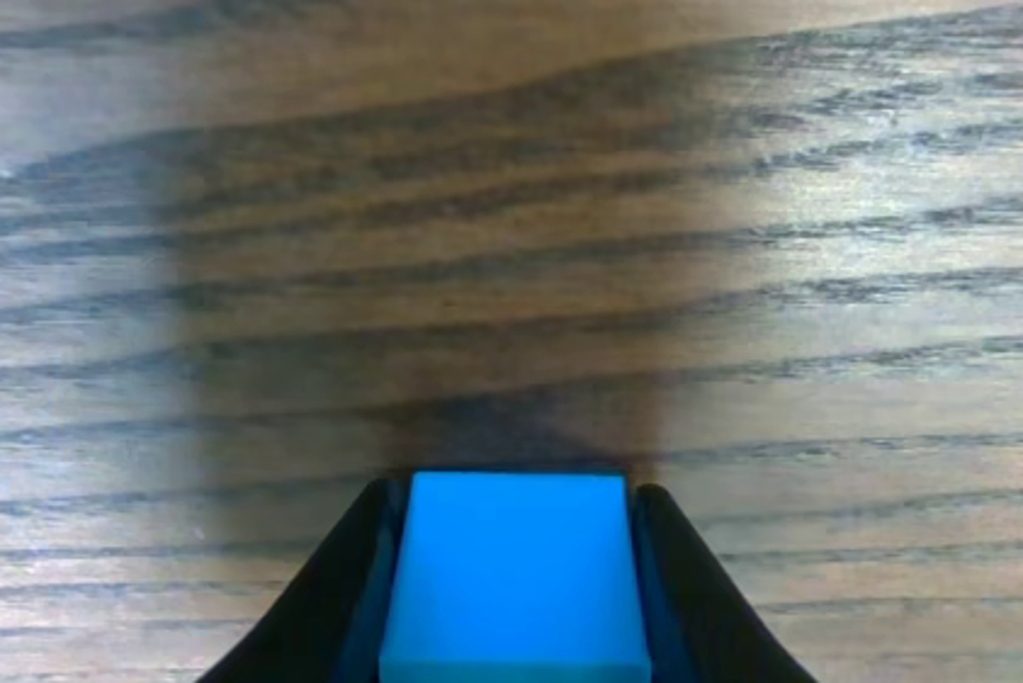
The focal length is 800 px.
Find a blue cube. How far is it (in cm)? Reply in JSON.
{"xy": [511, 625], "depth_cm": 7.4}
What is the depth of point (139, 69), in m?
0.076
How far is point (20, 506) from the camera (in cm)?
10.1
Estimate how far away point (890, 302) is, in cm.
8.4
